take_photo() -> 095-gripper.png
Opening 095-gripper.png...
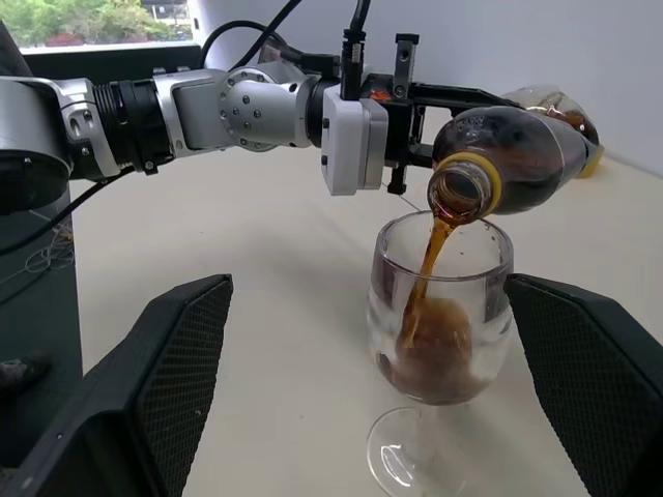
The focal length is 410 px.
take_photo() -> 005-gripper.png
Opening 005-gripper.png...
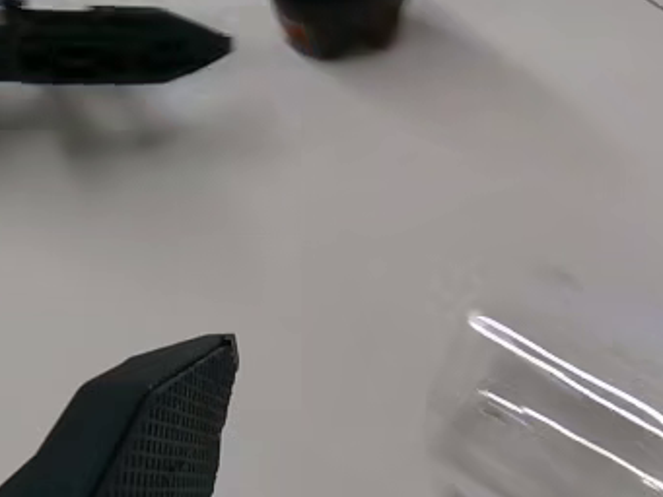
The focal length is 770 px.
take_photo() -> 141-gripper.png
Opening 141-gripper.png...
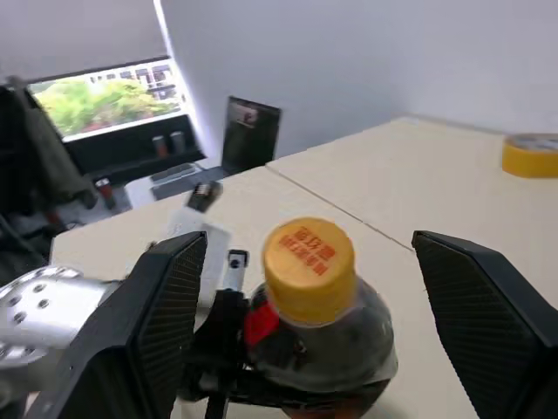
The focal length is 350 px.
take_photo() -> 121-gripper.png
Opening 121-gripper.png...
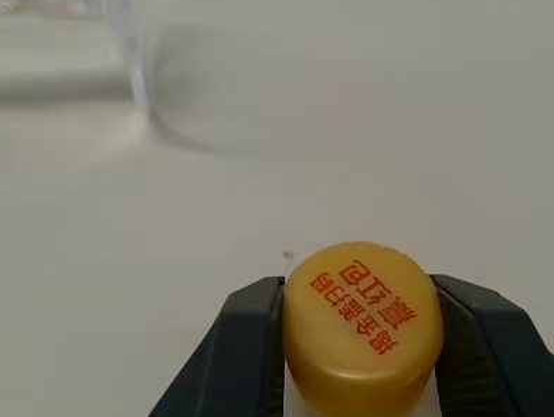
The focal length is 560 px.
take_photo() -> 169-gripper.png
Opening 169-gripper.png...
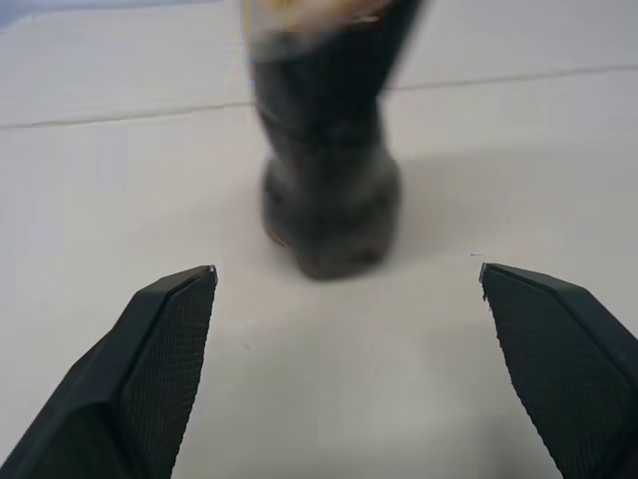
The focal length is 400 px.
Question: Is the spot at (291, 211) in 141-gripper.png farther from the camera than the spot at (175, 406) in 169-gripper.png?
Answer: yep

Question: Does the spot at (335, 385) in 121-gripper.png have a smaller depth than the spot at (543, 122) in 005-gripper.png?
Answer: yep

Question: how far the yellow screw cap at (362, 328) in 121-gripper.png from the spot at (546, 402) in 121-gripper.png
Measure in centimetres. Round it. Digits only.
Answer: 3

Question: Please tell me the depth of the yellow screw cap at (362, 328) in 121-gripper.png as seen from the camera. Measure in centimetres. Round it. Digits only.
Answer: 8

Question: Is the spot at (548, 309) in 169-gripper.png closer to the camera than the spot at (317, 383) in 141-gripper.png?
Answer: yep

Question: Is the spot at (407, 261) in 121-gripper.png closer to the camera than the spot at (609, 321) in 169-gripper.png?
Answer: nope

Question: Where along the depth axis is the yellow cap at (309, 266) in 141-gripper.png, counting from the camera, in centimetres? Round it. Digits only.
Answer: 9

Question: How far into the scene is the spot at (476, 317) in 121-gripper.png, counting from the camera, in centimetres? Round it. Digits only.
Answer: 8

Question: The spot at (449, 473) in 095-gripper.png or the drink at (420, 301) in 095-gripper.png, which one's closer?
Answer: drink at (420, 301) in 095-gripper.png

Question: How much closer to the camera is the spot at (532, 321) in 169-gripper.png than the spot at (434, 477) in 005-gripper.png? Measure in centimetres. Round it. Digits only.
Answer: 13

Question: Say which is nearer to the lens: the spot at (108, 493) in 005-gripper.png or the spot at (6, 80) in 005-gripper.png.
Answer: spot at (108, 493) in 005-gripper.png

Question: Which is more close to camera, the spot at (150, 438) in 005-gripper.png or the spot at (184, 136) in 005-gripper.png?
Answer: spot at (150, 438) in 005-gripper.png

